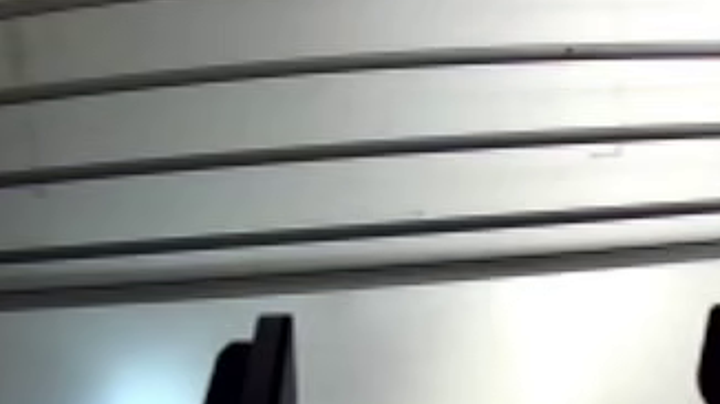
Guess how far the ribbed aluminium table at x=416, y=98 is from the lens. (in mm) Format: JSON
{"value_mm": 469}
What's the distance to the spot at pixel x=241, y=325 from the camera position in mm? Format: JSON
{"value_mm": 503}
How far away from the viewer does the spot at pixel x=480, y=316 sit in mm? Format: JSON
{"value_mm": 510}
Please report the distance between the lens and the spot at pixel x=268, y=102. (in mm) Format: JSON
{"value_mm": 466}
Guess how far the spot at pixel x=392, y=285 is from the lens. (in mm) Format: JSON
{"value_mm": 499}
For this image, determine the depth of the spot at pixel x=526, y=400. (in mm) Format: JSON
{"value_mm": 534}
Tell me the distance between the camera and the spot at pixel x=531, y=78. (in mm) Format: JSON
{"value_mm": 467}
